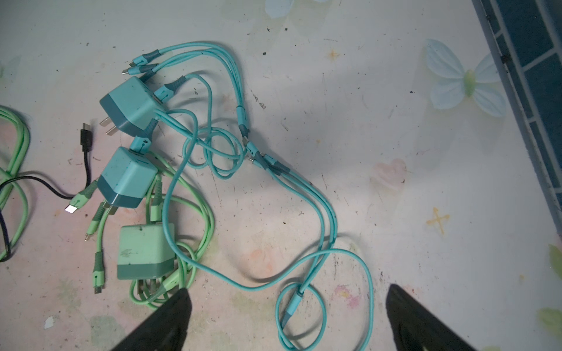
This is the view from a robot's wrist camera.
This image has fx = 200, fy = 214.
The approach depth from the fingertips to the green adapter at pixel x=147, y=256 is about 7.1 centimetres.
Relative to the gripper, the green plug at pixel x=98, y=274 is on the left.
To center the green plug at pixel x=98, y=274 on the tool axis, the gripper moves 19.2 centimetres to the left and 8.2 centimetres down.
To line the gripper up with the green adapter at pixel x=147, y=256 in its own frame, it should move 12.3 centimetres to the left and 4.7 centimetres down.
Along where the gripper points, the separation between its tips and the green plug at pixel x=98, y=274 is 8.3 centimetres.
